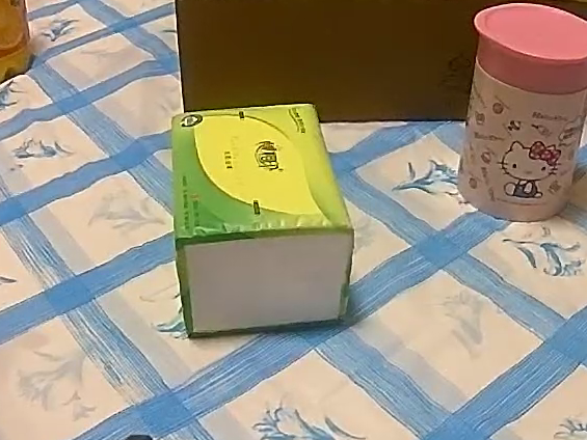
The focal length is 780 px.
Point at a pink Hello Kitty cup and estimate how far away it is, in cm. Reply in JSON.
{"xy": [533, 112], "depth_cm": 51.0}
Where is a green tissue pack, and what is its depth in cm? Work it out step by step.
Location: (260, 216)
Edges: (174, 226), (350, 213)
Size in the image = √((350 − 174)² + (226 − 213)²) = 176 px
Real size ≈ 9.8 cm
Distance = focal length × real size ÷ size in the image = 780 × 9.8 ÷ 176 = 43.4 cm
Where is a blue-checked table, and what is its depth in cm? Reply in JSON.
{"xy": [497, 434], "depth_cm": 41.9}
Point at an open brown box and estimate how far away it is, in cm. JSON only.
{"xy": [372, 19], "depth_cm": 58.6}
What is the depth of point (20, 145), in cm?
60.7
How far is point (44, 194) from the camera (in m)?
0.557
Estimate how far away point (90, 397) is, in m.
0.419
